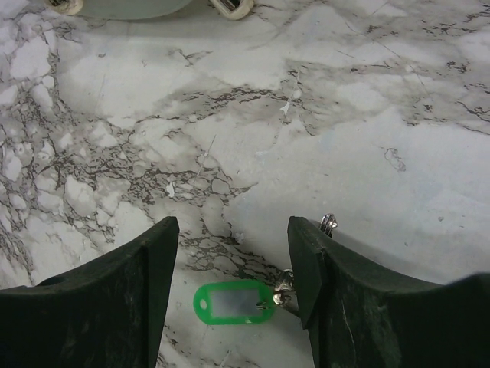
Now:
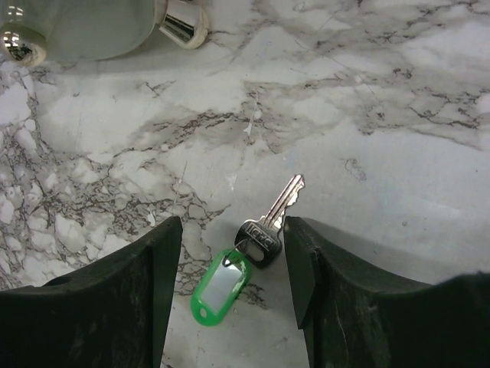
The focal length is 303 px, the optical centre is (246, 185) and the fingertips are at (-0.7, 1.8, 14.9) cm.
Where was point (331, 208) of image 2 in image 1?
[365, 197]
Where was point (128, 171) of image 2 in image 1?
[150, 138]
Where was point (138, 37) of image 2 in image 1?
[177, 3]
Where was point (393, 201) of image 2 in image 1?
[432, 195]
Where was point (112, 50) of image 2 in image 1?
[147, 12]
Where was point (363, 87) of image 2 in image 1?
[412, 77]
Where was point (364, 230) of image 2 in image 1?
[397, 222]
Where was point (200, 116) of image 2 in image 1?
[235, 89]
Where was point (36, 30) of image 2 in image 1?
out of view
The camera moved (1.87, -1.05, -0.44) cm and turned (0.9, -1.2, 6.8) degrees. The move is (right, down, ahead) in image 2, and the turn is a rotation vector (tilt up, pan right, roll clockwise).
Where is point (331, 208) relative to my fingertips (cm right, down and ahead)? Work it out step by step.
Same point in image 1: (365, 197)
Lens distortion: small
With the camera's turn undone = (365, 197) rotated by (-0.9, 1.2, -6.8) degrees = (373, 187)
Parallax in x = 373 − 331 = 42 px
Pixels from centre = 373 − 246 = 127 px
Depth = (focal length × move right − pixels from centre × move ahead) / parallax = (303 × 1.87 − 127 × (-0.44)) / 42 = (566.61 − (-55.88)) / 42 = 622.49 / 42 = 14.8 cm
Right of the camera = (x − centre x) × depth / focal length = (331 − 246) × 14.8 / 303 = 4.2 cm
Down from the camera = (y − centre y) × depth / focal length = (208 − 185) × 14.8 / 303 = 1.1 cm
From the fingertips = (right, down, depth) − fingertips = (4.2, 1.1, 14.8) − (-0.7, 1.8, 14.9) = (4.9, -0.7, -0.1) cm
Between the fingers? maybe
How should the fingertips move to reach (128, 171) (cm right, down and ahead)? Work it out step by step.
Same point in image 1: (150, 138)
Lens distortion: small
With the camera's turn undone = (150, 138) rotated by (-0.9, 1.2, -6.8) degrees = (153, 154)
Parallax in x = 153 − 128 = 25 px
Pixels from centre = 153 − 246 = -93 px
Depth = (focal length × move right − pixels from centre × move ahead) / parallax = (303 × 1.87 − (-93) × (-0.44)) / 25 = (566.61 − 40.92) / 25 = 525.69 / 25 = 21.0 cm
Right of the camera = (x − centre x) × depth / focal length = (128 − 246) × 21.0 / 303 = -8.2 cm
Down from the camera = (y − centre y) × depth / focal length = (171 − 185) × 21.0 / 303 = -1.0 cm
From the fingertips = (right, down, depth) − fingertips = (-8.2, -1.0, 21.0) − (-0.7, 1.8, 14.9) = (-7.5, -2.8, 6.1) cm
Between the fingers? no
